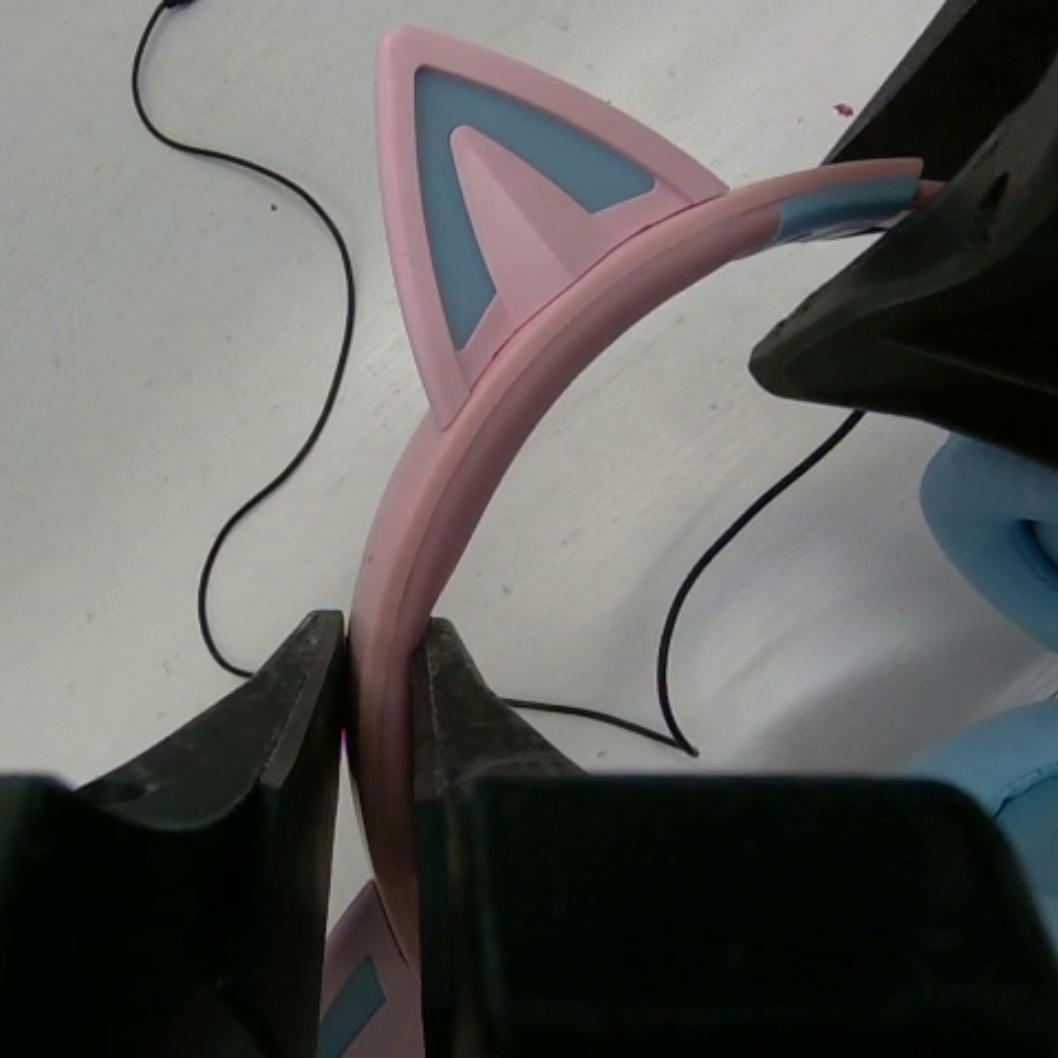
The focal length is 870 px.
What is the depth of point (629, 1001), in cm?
2.8
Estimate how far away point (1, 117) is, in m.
0.419
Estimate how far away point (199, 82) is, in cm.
38.4
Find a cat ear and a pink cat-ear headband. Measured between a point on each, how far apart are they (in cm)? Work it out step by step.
Cat ear: at (514, 177), depth ≈ 11.9 cm
Pink cat-ear headband: at (545, 219), depth ≈ 12.0 cm
Gap across the image ≈ 0.7 cm
Depth gap = 12.0 - 11.9 = 0.1 cm
Total distance = √(gap across the image² + depth gap²) = √(0.7² + 0.1²) = 0.7 cm
